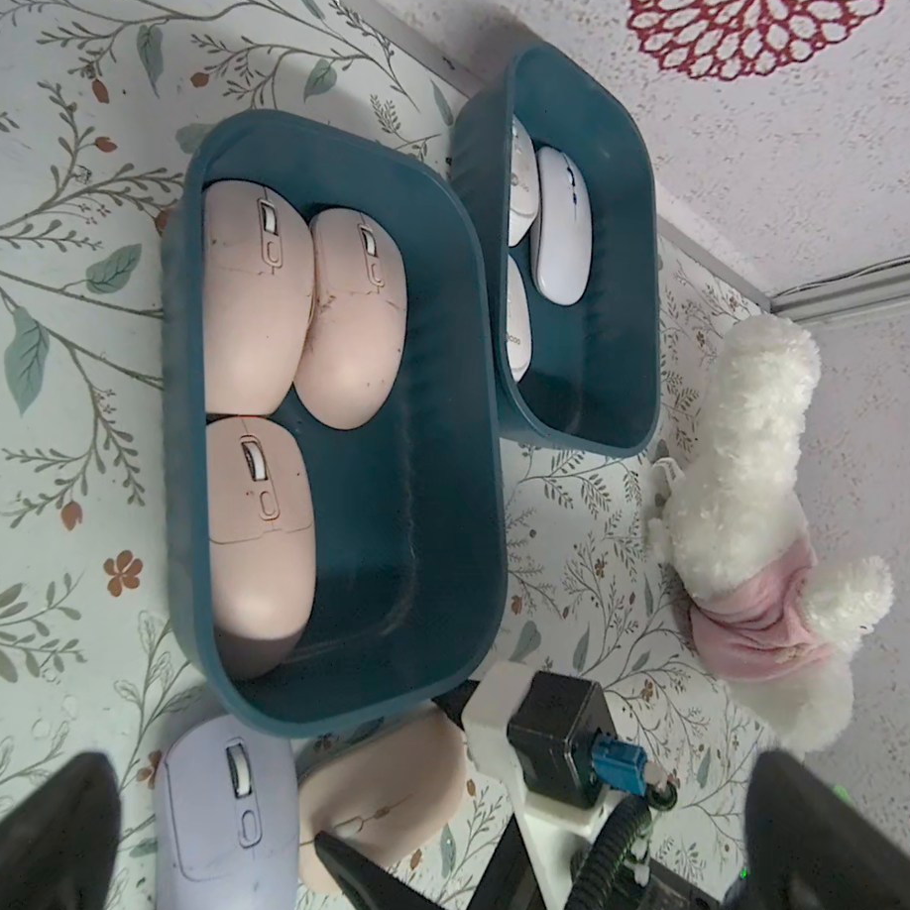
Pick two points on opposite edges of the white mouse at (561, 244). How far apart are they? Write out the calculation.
Real span ≈ 10.7 cm
Opposite edges: (558, 303), (567, 158)
Apparent span = √((567 - 558)² + (303 - 158)²) = 145 px
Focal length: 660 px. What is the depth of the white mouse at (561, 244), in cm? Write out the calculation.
Depth = focal length × real span / apparent span = 660 × 10.7 / 145 = 48.7 cm
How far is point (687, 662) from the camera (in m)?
0.54
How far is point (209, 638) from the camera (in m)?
0.24
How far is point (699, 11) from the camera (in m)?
0.46
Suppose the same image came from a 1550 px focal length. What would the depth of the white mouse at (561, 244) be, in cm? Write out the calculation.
Depth = focal length × real span / apparent span = 1550 × 10.7 / 145 = 114.4 cm
